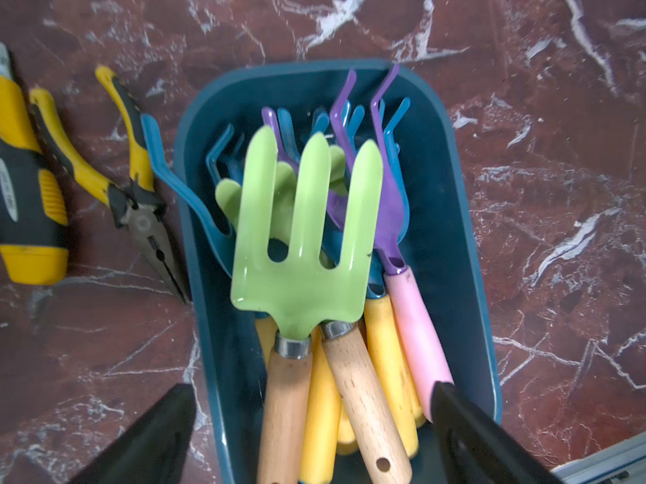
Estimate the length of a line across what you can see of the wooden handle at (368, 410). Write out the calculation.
True span ≈ 2.2 cm
Edges: (349, 418), (387, 403)
Apparent span = √((387 - 349)² + (418 - 403)²) = 41 px
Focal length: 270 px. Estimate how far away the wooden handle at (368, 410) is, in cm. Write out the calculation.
Depth = focal length · true span / apparent span = 270 · 2.2 / 41 = 14.5 cm
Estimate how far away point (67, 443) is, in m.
0.182
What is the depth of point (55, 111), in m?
0.181
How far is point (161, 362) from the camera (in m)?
0.195
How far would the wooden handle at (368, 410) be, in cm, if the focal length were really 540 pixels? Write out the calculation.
Depth = focal length · true span / apparent span = 540 · 2.2 / 41 = 29.0 cm
